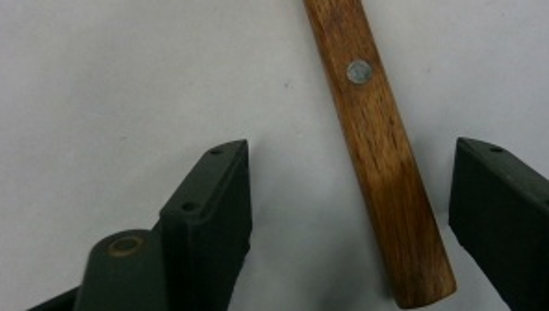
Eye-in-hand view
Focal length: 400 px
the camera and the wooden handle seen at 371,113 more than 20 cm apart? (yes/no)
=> no
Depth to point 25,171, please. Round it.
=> 12 cm
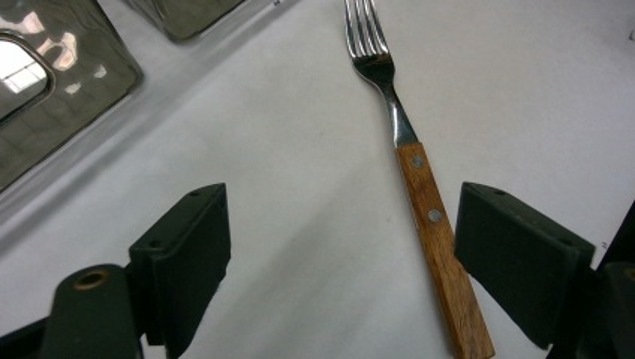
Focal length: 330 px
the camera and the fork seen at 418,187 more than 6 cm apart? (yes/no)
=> yes
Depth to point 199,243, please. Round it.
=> 8 cm
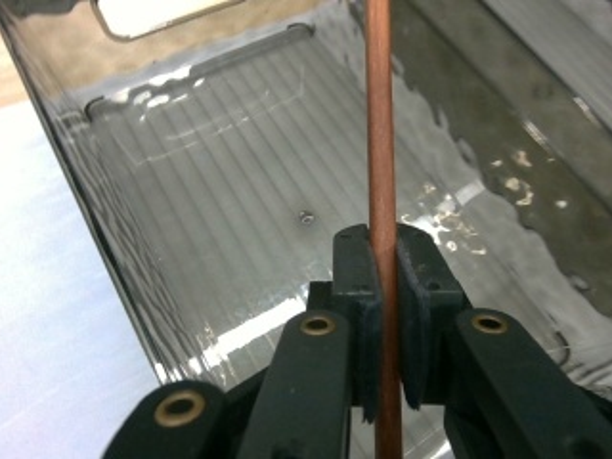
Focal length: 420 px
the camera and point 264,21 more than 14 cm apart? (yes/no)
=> yes
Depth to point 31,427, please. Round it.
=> 18 cm
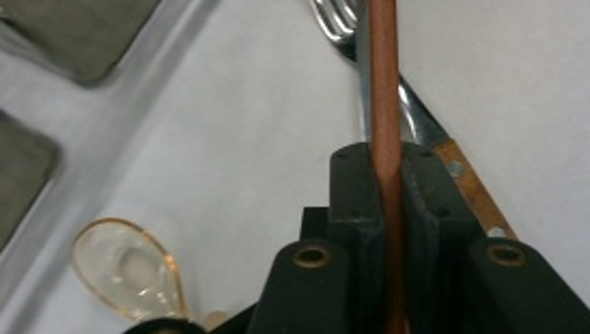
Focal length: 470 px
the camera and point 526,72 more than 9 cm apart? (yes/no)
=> yes
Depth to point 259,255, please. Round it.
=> 17 cm
